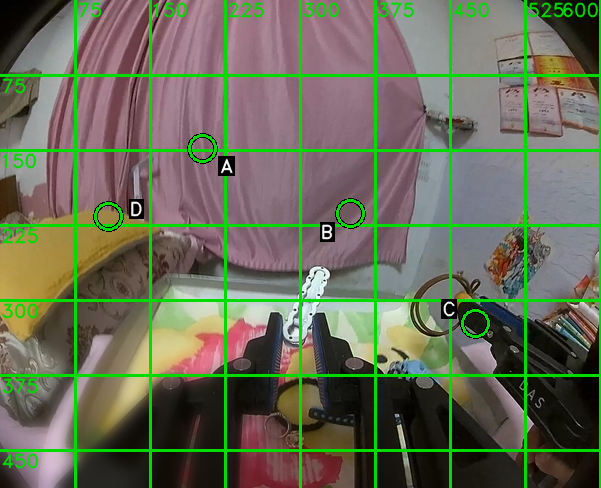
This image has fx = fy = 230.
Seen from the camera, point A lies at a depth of 981mm.
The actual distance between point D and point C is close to 843mm.
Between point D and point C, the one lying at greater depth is point D.
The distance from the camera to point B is 1204mm.
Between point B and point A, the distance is 845mm.
